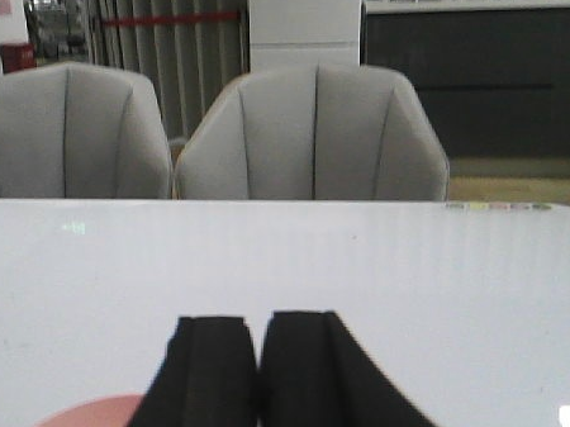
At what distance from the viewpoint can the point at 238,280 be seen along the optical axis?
692mm

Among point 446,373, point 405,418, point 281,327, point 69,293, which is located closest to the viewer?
point 405,418

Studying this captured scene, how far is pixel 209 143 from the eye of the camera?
3.778 feet

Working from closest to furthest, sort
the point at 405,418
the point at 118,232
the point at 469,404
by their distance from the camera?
1. the point at 405,418
2. the point at 469,404
3. the point at 118,232

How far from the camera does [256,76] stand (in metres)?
1.222

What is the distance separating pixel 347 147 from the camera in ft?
3.889

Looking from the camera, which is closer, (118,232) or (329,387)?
(329,387)

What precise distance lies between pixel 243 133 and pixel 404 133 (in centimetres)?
30.1

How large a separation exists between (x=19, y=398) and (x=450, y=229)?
0.547m

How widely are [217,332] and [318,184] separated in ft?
3.665

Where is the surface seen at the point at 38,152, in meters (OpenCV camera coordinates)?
(-0.497, -0.123, 1.231)

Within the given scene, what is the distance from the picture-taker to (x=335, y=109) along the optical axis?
1197 millimetres

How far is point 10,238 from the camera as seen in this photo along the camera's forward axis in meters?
0.812

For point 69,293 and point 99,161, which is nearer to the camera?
point 69,293

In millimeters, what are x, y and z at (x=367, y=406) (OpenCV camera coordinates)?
(11, 25, 84)

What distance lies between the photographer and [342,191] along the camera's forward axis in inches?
47.19

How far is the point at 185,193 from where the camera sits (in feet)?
3.712

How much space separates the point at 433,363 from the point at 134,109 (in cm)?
82.8

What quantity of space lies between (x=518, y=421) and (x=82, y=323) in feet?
1.285

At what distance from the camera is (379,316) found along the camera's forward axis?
0.618 metres

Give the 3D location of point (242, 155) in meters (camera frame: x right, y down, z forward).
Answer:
(-0.082, -0.112, 1.193)

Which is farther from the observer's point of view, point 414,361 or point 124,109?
point 124,109

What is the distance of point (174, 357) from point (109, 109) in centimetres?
117.8
